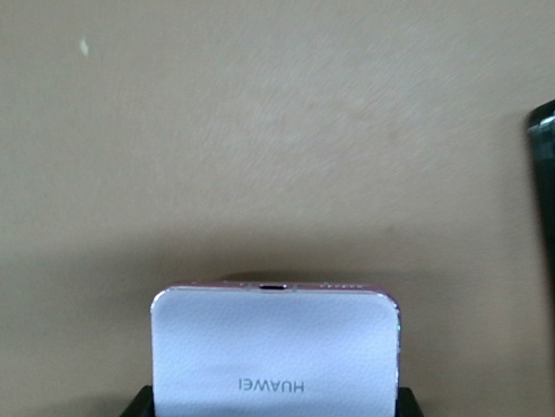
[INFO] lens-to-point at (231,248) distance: 152mm
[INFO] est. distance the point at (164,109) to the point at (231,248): 52mm
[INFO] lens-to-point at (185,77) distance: 151mm
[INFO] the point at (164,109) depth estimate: 151mm
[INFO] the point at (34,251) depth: 154mm
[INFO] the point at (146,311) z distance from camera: 154mm
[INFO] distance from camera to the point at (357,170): 151mm
